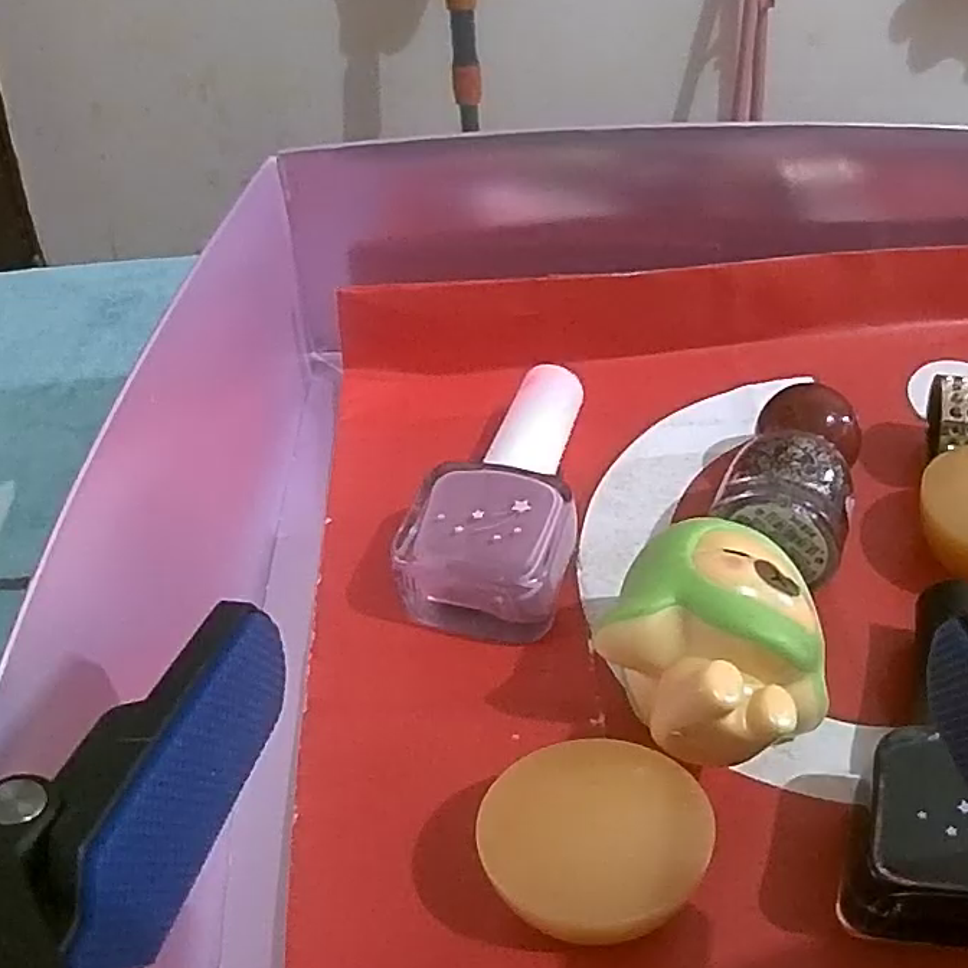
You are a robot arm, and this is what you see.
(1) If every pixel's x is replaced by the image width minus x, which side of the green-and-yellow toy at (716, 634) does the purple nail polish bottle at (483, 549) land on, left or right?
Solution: Right.
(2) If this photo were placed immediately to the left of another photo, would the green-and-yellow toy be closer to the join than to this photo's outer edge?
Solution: Yes.
